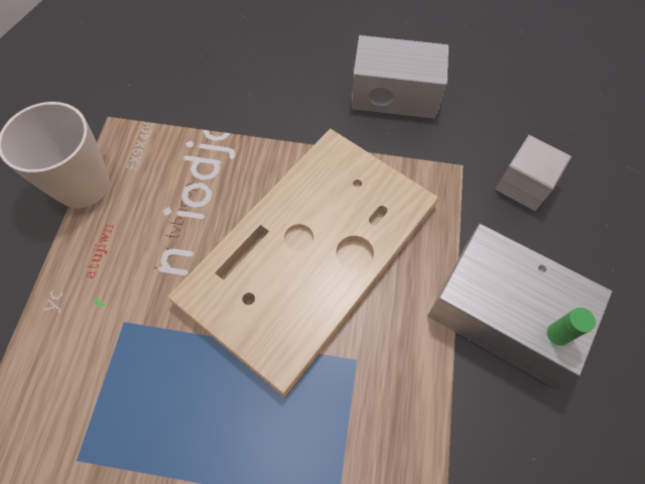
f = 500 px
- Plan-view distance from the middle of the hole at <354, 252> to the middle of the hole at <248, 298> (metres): 0.067
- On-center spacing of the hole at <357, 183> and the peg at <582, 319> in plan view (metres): 0.140
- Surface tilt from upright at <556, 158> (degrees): 90
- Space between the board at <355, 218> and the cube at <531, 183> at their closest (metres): 0.043
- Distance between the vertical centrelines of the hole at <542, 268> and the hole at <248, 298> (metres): 0.159
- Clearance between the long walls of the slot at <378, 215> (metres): 0.007
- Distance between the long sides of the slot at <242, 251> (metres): 0.007
